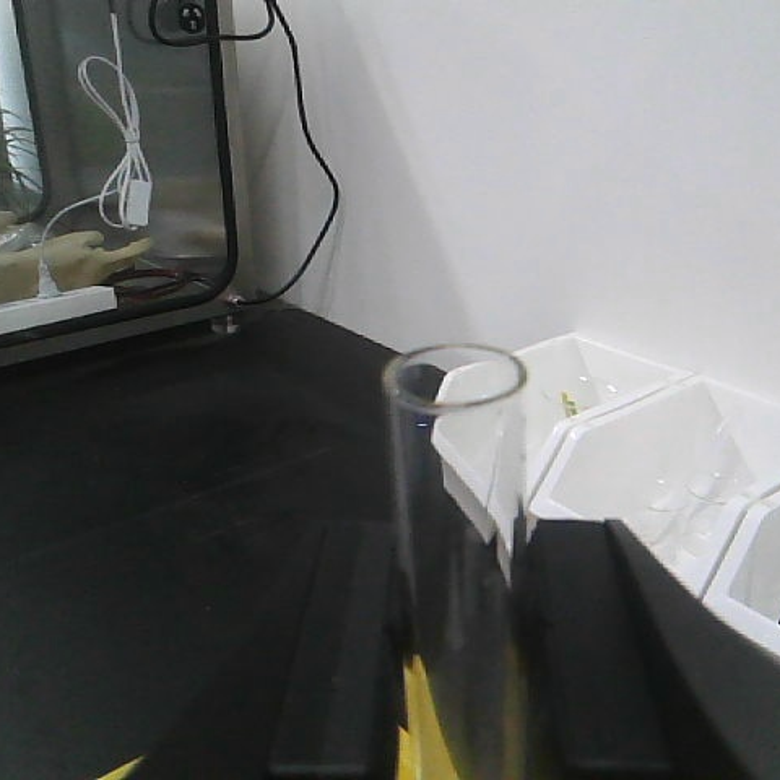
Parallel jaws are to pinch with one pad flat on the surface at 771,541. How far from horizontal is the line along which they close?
8 deg
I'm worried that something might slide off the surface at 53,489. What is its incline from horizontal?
0 deg
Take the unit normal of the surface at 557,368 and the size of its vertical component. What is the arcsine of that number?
13 deg
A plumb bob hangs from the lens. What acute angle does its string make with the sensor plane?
24 deg
